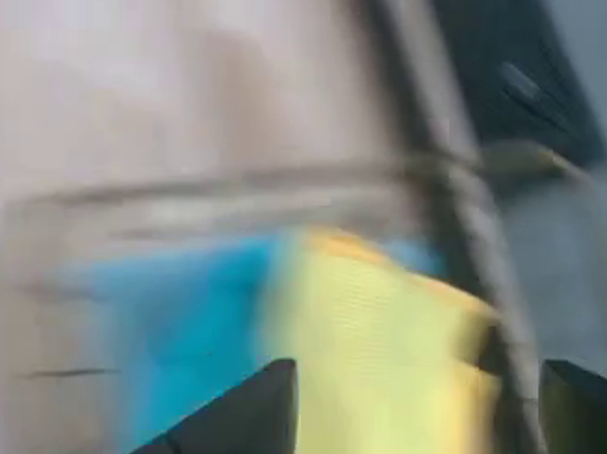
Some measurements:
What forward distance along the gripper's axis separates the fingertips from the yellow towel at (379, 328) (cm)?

11.1 cm.

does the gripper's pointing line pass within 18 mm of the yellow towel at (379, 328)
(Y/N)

N.

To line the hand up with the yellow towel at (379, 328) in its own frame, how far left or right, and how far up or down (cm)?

Left: 0.5 cm; down: 4.3 cm.

